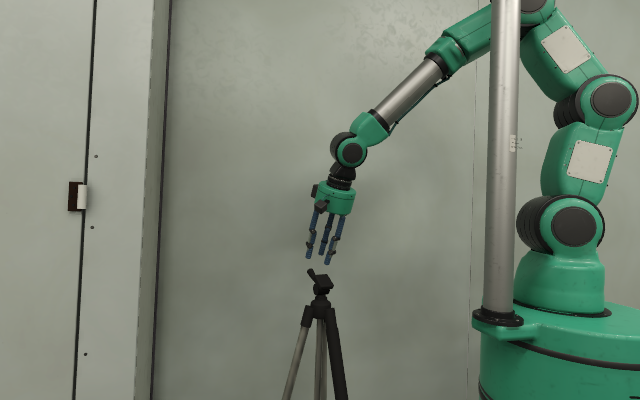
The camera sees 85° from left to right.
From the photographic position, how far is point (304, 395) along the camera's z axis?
1.191 m

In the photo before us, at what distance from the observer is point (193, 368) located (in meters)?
1.101

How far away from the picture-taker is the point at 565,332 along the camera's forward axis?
626 millimetres

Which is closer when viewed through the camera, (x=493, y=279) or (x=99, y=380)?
(x=493, y=279)

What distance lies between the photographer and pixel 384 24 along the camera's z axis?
4.210ft

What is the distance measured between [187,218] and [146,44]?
501 mm

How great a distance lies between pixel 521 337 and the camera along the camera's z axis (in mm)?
647

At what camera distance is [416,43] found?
131.6 centimetres

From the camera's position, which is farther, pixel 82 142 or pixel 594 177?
pixel 82 142

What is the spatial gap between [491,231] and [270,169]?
0.721 metres

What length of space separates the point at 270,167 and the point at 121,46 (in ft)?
1.711

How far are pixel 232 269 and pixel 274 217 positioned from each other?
21.5cm

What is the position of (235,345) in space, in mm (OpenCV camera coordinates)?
(-274, 471, 1134)

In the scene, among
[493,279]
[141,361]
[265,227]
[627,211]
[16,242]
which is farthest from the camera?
[627,211]

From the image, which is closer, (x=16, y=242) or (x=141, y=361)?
(x=16, y=242)

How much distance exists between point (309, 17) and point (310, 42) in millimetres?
87

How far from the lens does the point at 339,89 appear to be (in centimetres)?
123.6

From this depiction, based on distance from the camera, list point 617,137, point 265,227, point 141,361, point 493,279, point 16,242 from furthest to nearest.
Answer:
1. point 265,227
2. point 141,361
3. point 16,242
4. point 617,137
5. point 493,279

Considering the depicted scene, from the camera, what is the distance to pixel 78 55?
83.4cm

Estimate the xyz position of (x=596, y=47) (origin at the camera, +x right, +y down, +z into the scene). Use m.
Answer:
(1.219, -0.672, 1.545)

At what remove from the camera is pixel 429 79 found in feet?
2.720

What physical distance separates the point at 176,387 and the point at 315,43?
1.211m

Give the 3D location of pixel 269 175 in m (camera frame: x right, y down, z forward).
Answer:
(-0.169, -0.082, 1.169)
